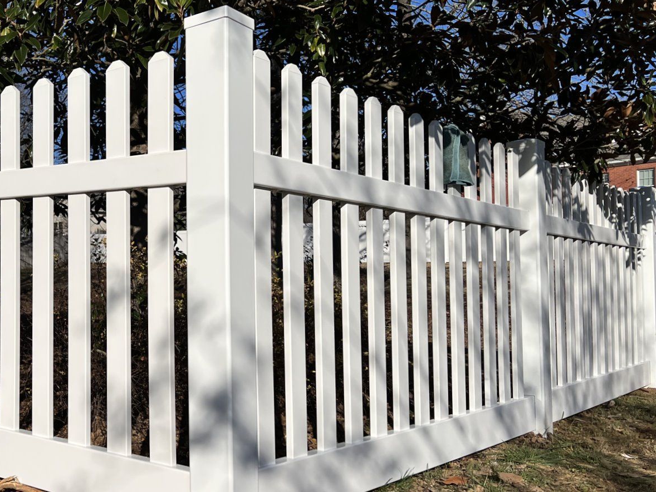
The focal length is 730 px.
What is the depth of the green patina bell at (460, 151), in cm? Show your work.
Opposite edges: (456, 126), (458, 185)
Real span ≈ 29.4 cm
Apparent span = sqrt((458 - 456)^2 + (185 - 126)^2) = 59 px
Distance = focal length * real span / apparent span = 730 * 29.4 / 59 = 363.8 cm
